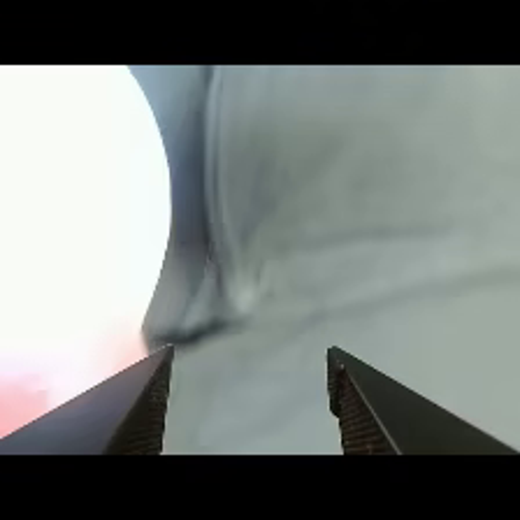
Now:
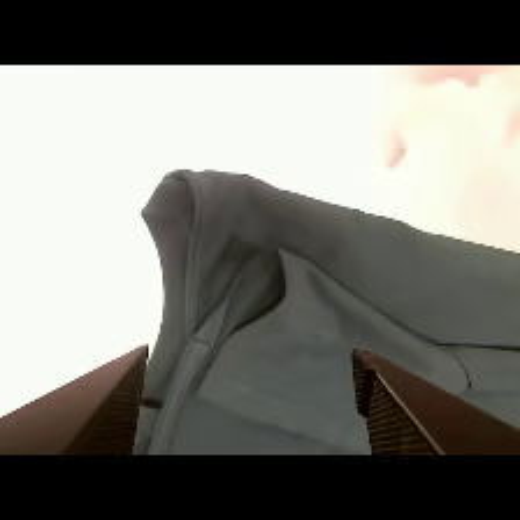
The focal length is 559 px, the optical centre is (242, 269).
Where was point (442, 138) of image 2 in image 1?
out of view
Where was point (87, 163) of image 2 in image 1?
out of view
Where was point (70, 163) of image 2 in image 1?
out of view
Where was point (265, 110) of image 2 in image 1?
out of view
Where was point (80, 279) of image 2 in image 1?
[108, 156]
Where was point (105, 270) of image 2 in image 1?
[148, 141]
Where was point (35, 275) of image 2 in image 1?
[36, 149]
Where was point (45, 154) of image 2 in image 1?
out of view
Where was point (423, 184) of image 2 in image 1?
out of view
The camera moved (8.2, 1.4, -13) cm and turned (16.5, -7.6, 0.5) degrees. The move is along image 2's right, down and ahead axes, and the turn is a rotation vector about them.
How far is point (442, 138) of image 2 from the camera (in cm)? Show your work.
In image 1: out of view, so can't triangulate
Estimated depth ~ 41.2 cm
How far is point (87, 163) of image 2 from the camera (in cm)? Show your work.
In image 1: out of view, so can't triangulate
Estimated depth ~ 35.3 cm
